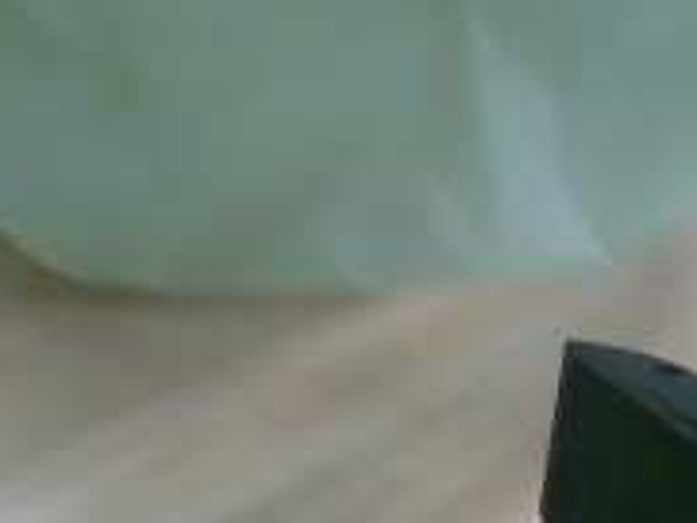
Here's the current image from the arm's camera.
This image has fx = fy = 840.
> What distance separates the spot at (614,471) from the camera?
roughly 91 millimeters
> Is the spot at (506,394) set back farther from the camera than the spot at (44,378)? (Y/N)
Y
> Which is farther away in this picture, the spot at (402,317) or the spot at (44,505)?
the spot at (402,317)
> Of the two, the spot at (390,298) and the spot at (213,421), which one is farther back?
the spot at (390,298)
